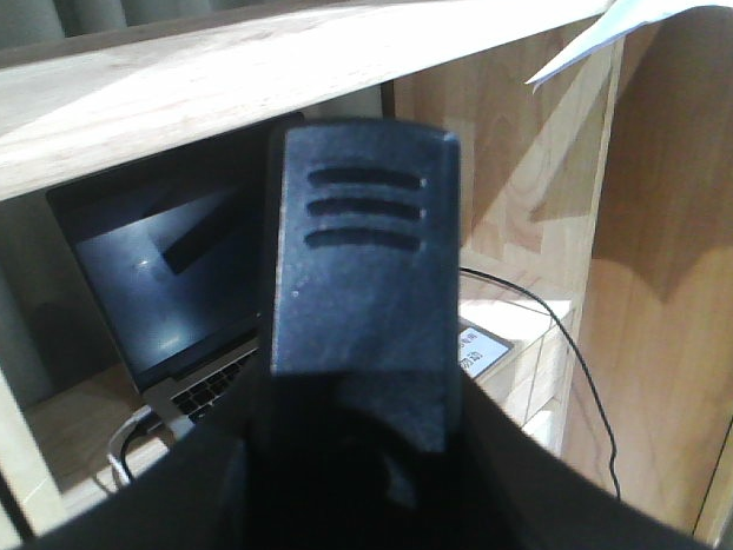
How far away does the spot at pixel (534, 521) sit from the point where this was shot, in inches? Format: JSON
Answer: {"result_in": 2.6}
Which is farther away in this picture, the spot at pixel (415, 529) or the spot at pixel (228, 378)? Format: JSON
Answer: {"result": "spot at pixel (228, 378)"}
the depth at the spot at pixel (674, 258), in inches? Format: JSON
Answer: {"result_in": 29.5}
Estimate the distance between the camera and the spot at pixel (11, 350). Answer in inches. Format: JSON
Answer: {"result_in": 23.9}
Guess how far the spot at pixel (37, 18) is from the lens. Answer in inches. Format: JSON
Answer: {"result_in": 20.6}
